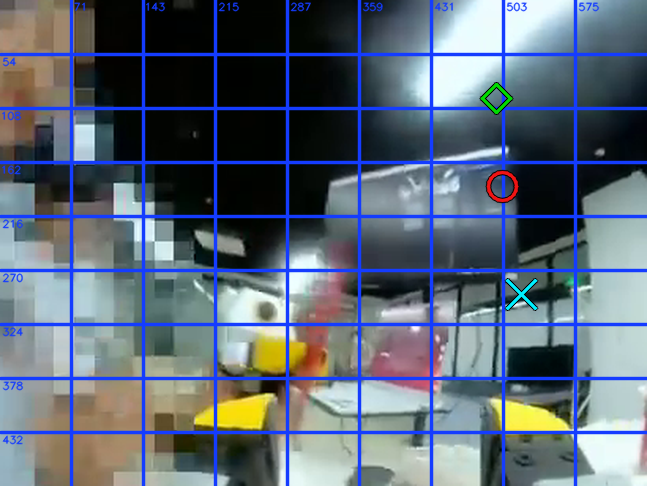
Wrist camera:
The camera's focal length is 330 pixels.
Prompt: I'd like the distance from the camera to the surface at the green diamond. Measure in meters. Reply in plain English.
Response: The distance from the camera to the surface at the green diamond is 1.85 metres.

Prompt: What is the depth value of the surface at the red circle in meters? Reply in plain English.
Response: From the lens, the surface at the red circle is about 0.72 metres away.

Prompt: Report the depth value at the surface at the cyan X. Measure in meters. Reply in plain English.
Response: The distance from the camera to the surface at the cyan X is 3.65 metres.

